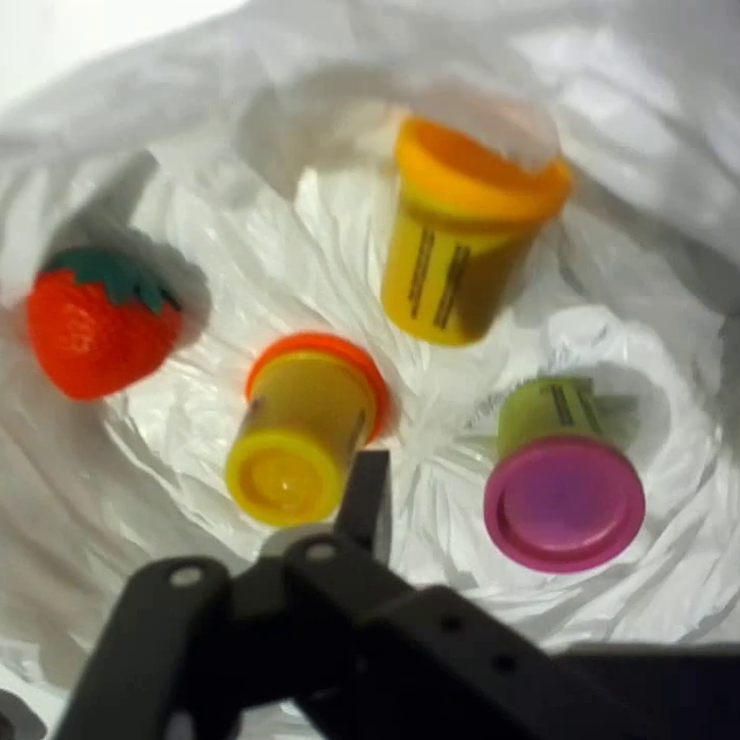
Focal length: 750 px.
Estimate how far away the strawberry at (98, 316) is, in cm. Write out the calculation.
Actual size ~ 4.5 cm
Endpoints: (35, 357), (159, 279)
Apparent size = sqrt((159 - 35)**2 + (357 - 279)**2) = 146 px
Depth = focal length * actual size / apparent size = 750 * 4.5 / 146 = 23.1 cm
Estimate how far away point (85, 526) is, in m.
0.271
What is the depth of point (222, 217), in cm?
24.6
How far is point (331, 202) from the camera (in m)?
0.243
